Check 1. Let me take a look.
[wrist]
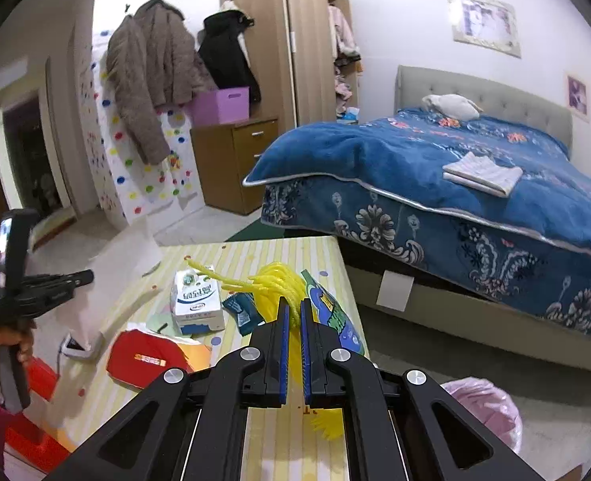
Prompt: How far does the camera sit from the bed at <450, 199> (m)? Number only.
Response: 0.389

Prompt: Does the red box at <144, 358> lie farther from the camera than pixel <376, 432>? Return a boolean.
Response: True

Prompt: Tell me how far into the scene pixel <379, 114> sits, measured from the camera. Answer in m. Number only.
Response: 2.181

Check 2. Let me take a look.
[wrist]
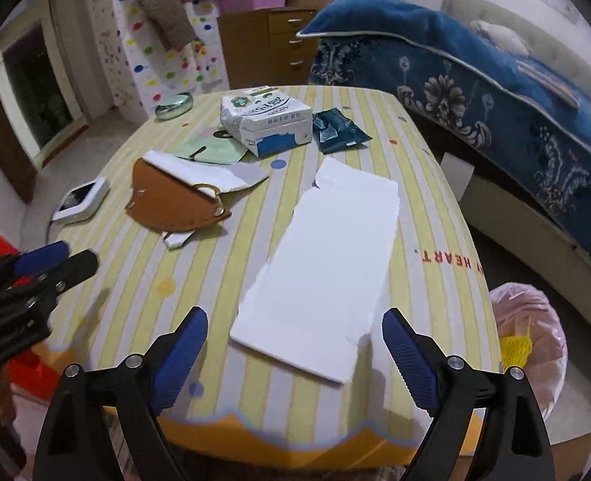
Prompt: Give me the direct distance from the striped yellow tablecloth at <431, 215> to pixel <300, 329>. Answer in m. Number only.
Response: 0.139

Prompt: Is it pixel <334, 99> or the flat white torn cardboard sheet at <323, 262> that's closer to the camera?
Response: flat white torn cardboard sheet at <323, 262>

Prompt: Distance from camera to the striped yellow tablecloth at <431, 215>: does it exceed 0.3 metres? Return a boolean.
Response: False

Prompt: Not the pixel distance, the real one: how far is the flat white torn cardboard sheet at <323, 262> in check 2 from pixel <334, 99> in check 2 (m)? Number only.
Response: 0.286

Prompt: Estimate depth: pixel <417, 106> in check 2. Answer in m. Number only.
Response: 0.413

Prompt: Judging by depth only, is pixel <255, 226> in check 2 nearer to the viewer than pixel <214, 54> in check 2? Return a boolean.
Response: True

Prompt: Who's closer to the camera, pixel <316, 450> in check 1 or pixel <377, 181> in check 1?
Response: pixel <316, 450> in check 1

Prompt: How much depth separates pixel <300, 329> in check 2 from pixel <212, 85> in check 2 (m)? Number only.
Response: 1.178

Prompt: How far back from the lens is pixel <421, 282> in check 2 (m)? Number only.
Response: 0.146

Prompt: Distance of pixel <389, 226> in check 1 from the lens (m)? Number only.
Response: 0.504

